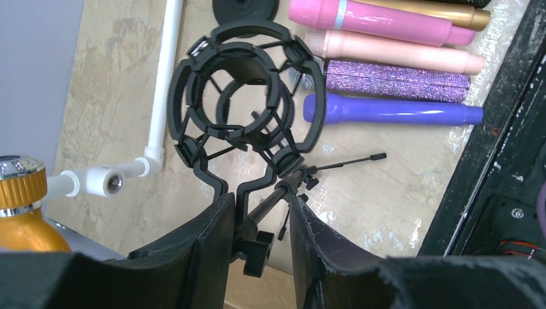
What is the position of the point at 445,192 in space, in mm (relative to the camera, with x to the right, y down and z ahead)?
(245, 54, 400)

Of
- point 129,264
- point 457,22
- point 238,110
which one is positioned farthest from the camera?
point 238,110

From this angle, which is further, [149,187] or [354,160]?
[149,187]

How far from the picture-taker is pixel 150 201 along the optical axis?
1.724 ft

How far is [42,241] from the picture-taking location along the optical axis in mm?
200

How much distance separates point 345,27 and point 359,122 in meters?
0.14

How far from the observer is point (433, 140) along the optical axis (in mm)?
398

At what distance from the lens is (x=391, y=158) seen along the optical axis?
414mm

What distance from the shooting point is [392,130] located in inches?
16.14

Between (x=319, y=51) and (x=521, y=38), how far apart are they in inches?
10.37

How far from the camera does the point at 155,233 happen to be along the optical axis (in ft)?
1.74

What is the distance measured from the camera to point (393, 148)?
0.41 m

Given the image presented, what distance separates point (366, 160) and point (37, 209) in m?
0.38

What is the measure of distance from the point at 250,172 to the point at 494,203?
1.175ft

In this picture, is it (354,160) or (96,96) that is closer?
(354,160)

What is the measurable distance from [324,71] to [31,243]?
360mm

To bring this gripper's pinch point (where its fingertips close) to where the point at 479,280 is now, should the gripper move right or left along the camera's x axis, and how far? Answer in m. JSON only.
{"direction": "right", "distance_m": 0.030}

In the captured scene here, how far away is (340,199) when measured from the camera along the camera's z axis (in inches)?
17.23

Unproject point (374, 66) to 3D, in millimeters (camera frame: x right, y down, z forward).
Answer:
(133, -121, 377)

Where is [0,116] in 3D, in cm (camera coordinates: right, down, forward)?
(-47.1, -6.6, 46.9)

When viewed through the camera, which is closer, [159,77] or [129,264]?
[129,264]

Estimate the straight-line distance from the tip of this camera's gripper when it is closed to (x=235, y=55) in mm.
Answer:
80

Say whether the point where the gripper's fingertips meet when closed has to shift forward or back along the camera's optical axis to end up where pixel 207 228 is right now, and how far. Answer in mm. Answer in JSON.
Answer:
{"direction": "back", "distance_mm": 53}

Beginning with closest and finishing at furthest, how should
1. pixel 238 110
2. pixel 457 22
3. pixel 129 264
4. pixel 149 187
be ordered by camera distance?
pixel 129 264 → pixel 457 22 → pixel 238 110 → pixel 149 187

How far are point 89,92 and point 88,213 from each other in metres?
0.24

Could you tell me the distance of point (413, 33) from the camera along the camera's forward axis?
346 mm

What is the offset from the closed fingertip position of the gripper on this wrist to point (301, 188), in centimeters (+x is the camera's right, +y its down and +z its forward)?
(4.7, 2.8, 29.9)
